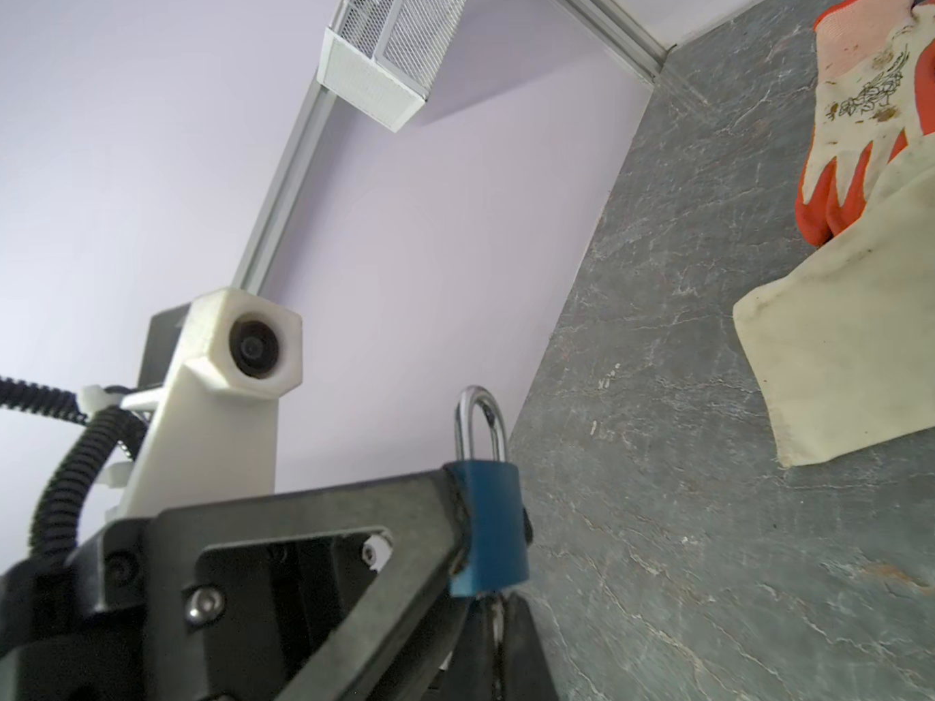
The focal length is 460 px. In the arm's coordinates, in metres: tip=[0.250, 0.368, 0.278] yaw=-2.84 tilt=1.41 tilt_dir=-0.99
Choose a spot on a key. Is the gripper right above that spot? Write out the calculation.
Key: at (495, 610)
Where the gripper would land: (489, 624)
Error right in the picture ≈ 0.008 m
Error up in the picture ≈ 0.000 m
Picture right, in the arm's axes = (cos(yaw), sin(yaw)) = (cos(-2.84), sin(-2.84)) = (-0.955, -0.297)
Picture up, in the arm's axes = (-sin(yaw), cos(yaw)) = (0.297, -0.955)
Move = error right * picture right + error up * picture up = 0.008 * (-0.955, -0.297) + 0.000 * (0.297, -0.955) = (-0.008, -0.002) m
Goal = tip + move = (0.250, 0.368) + (-0.008, -0.002) = (0.242, 0.366) m
Length of the move = sqrt((-0.008)^2 + (-0.002)^2) = 0.008 m
Lined up (within 0.02 m)? 0.008 < 0.02, so yes
